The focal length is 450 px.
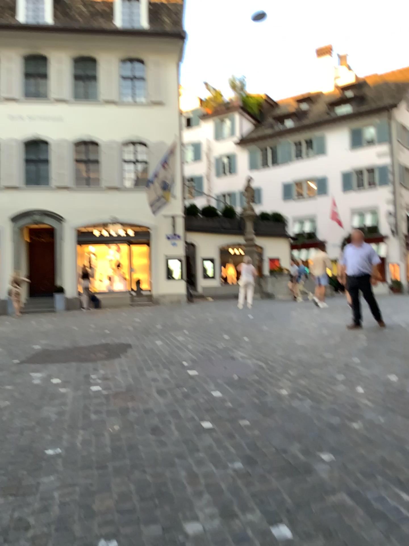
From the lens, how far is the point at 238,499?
2.56 metres

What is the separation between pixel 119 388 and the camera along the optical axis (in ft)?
15.6

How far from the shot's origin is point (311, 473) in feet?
9.43

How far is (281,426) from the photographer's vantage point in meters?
3.66

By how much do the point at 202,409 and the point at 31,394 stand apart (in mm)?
1842

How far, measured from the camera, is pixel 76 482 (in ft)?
9.00

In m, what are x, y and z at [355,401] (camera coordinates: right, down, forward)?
(1.44, 1.27, 4.24)

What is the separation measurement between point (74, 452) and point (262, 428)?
4.78 ft

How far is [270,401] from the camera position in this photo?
430 centimetres

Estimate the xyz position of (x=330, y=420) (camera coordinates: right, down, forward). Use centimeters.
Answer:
(107, 130, 379)

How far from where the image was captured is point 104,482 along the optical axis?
2.74 meters

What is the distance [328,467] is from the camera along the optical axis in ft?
9.71

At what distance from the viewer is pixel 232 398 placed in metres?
4.38

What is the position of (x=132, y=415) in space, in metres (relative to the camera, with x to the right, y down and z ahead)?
(-0.63, 1.31, 3.93)
